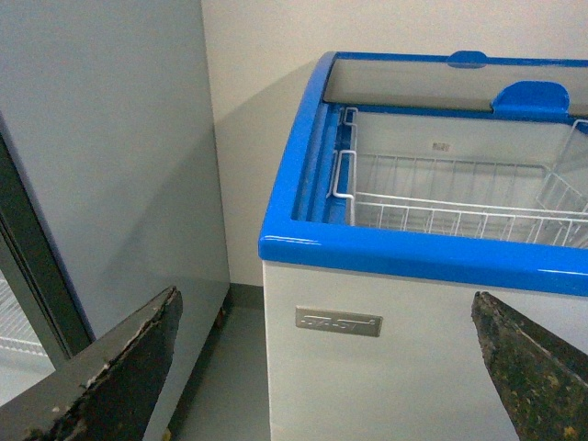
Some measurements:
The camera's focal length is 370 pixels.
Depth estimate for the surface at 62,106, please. 17 inches
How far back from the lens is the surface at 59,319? 18 inches
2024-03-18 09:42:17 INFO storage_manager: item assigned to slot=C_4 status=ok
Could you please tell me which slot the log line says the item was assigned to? Slot C_4.
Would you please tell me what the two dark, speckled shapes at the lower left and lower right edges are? They appear to be the fingers of the gripper that the camera is mounted on.
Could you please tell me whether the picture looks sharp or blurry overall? The picture looks sharp overall, with edges clearly defined.
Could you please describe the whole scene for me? A white chest-like unit with a thick bright blue rim stands against a plain pale wall, with white wire racks or baskets visible inside it. A tall grey panel-like surface rises on the left, and the floor is grey. Two dark speckled gripper fingers reach in from the lower corners.
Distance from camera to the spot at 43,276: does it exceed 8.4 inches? yes
